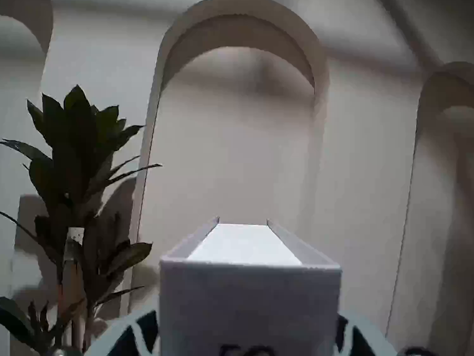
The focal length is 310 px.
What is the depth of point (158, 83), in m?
1.42
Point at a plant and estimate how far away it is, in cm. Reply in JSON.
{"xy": [83, 136], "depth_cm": 98.8}
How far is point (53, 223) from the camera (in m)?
1.05
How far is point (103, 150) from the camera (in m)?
1.07
